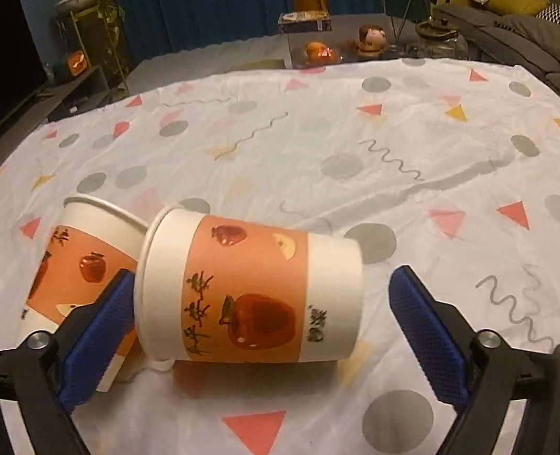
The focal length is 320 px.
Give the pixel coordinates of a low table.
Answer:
(343, 47)

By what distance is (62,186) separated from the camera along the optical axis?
0.27 m

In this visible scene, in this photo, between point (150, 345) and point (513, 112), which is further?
point (513, 112)

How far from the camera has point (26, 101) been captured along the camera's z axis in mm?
1273

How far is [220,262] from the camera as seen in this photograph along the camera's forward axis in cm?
10.7

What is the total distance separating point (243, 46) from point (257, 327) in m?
3.01

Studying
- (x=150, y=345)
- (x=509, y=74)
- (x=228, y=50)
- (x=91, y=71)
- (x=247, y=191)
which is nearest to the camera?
(x=150, y=345)

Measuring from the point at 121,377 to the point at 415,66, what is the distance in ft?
1.40

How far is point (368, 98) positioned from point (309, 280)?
0.836ft

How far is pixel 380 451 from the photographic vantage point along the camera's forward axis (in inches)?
4.32

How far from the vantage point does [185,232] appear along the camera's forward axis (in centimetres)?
11.1

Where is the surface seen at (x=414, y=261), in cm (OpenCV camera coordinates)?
(7.6, 2.0, 17.3)

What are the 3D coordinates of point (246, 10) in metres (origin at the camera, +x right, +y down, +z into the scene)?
(-0.287, -1.988, 2.509)

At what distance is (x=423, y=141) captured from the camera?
0.800ft

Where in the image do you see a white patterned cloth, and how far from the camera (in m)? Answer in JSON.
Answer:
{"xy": [422, 158], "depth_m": 0.230}

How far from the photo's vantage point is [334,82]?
1.089 feet

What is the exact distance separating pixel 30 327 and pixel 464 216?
244 mm

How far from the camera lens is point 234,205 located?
221mm

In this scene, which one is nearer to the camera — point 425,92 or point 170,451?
point 170,451
